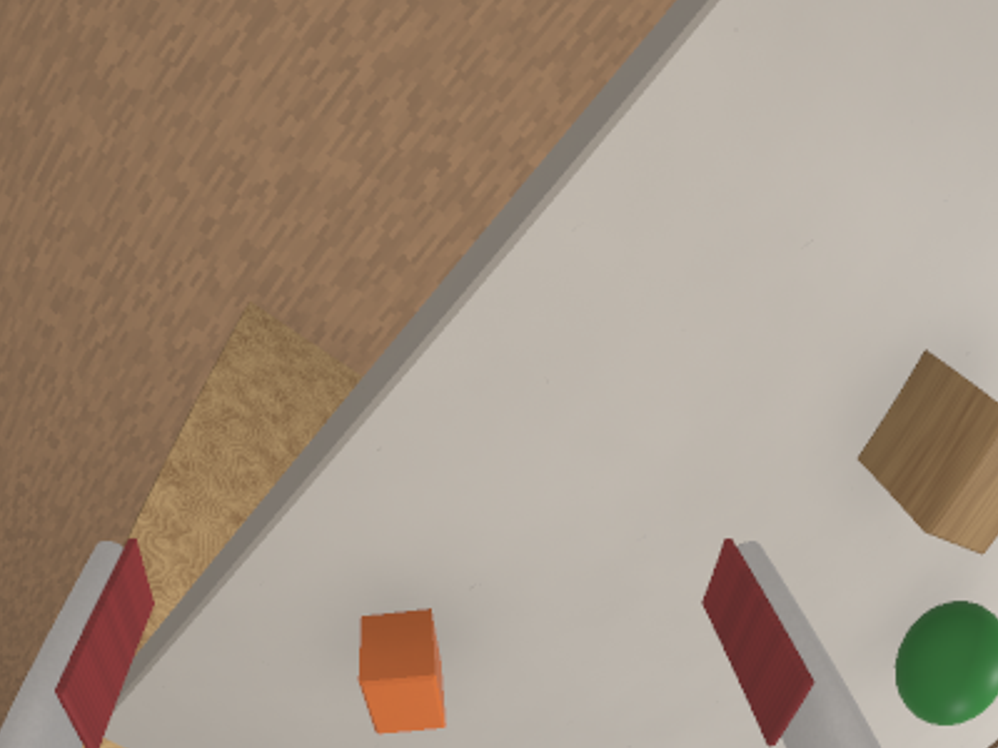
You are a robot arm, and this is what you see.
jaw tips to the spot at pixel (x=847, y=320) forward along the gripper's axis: 9.8 cm
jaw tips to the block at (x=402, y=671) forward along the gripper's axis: 6.8 cm
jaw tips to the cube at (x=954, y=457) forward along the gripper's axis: 5.9 cm
